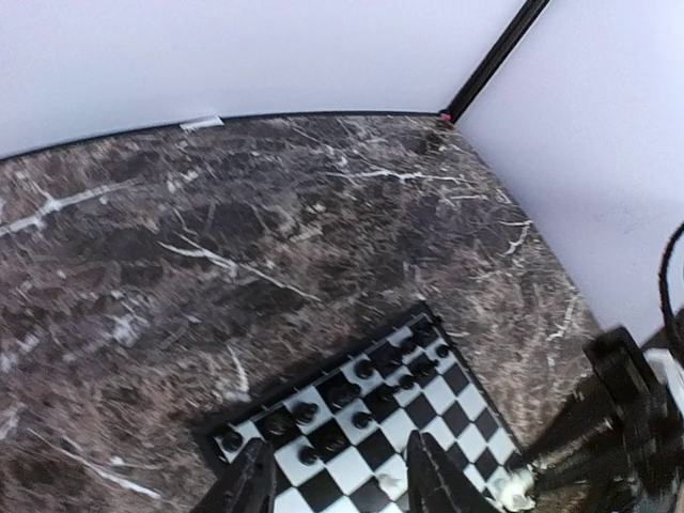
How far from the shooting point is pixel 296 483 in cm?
25.1

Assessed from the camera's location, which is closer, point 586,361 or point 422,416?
point 422,416

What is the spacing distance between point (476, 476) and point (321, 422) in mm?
177

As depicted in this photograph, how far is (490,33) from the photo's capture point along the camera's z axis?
618 mm

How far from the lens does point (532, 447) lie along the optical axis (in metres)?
0.174

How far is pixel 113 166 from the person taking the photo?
1.175 ft

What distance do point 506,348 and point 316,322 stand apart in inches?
10.46

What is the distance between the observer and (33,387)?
216mm

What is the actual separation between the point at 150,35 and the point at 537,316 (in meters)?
0.649

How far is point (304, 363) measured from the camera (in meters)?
0.330

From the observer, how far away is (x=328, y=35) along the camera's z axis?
461mm

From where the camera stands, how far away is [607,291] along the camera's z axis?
618 mm

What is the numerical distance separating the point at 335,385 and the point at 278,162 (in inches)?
11.32

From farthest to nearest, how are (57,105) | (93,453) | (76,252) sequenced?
(57,105)
(76,252)
(93,453)

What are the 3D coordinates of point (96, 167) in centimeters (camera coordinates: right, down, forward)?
(-26.7, -10.2, 34.8)

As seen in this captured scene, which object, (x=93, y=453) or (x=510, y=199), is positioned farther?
(x=510, y=199)

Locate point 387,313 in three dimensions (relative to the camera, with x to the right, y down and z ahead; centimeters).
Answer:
(6.0, 6.1, 39.8)

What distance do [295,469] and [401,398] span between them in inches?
4.85

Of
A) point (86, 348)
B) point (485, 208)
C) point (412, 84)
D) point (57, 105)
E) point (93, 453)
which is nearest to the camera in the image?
point (93, 453)

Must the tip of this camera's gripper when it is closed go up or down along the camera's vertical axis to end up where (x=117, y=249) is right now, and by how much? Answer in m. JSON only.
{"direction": "up", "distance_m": 0.062}

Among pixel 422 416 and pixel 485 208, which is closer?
pixel 422 416

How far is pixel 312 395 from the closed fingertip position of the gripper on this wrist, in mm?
216

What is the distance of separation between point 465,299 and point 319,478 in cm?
29.9

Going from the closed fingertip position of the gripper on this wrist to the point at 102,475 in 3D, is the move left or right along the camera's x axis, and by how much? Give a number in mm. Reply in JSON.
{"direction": "left", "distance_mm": 179}

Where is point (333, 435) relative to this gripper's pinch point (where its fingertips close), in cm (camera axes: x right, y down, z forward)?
(-0.1, 9.3, 18.9)

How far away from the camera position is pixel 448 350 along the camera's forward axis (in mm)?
375

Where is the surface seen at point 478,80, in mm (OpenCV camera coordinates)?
(330, -402, 723)
